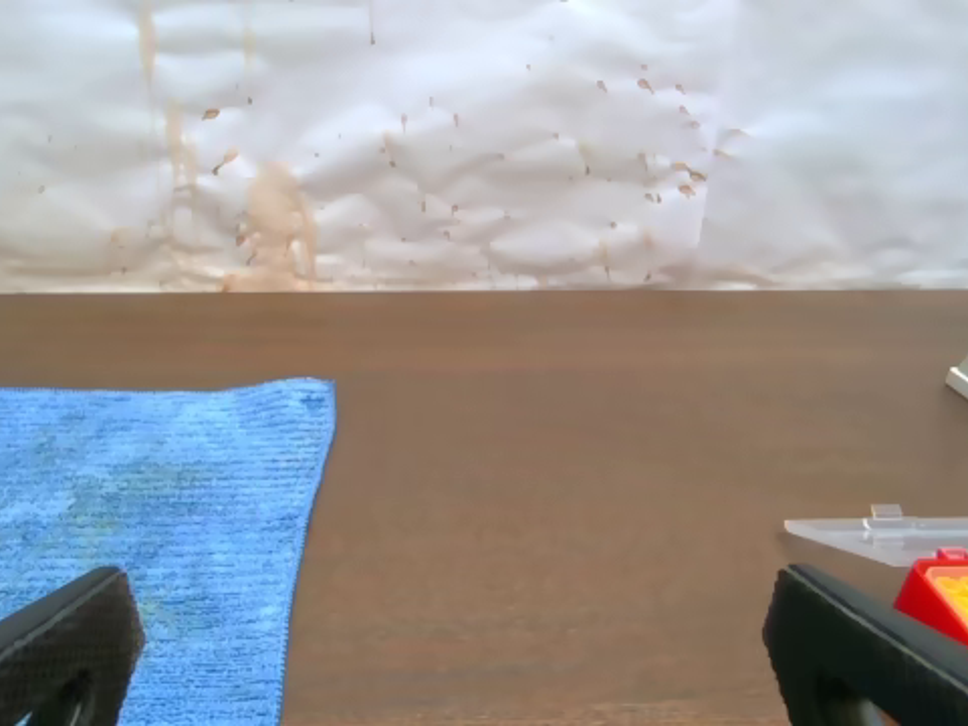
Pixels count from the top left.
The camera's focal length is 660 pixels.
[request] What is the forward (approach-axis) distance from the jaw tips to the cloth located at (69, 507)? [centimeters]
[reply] 19.8 centimeters along the approach axis.
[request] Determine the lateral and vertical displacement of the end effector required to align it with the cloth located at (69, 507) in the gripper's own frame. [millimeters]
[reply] Go 213 millimeters left and 153 millimeters down.
